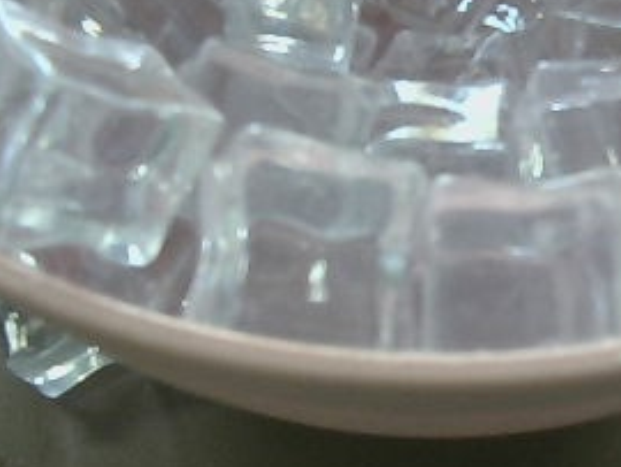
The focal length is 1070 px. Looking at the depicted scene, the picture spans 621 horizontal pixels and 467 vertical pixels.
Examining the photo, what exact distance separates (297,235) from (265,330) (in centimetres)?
1.2

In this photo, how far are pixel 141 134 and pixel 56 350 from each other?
103mm

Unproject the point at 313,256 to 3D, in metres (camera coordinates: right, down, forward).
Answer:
(0.000, 0.003, 0.118)

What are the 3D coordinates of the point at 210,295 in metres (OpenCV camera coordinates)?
(-0.010, 0.007, 0.115)

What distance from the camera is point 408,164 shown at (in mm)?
123

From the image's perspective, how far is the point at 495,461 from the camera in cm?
19.7

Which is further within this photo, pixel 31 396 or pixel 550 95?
pixel 31 396

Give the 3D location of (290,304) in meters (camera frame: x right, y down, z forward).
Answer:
(-0.002, 0.008, 0.115)

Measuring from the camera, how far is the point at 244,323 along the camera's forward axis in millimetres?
114

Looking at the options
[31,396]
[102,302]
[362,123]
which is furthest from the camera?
[31,396]

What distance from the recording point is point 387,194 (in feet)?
0.398

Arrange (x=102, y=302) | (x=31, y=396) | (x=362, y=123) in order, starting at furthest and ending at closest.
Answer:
(x=31, y=396)
(x=362, y=123)
(x=102, y=302)

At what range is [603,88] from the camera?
0.508 ft

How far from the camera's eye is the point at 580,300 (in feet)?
0.378

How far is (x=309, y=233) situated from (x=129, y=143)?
0.075 feet

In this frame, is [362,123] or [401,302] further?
[362,123]

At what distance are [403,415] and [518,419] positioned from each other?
0.017 metres

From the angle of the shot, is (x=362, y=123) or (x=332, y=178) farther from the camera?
(x=362, y=123)

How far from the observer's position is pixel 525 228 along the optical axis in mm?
118

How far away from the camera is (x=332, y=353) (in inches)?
4.03

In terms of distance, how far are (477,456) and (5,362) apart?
0.092 metres

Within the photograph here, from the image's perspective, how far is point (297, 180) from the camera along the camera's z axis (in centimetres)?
12.2
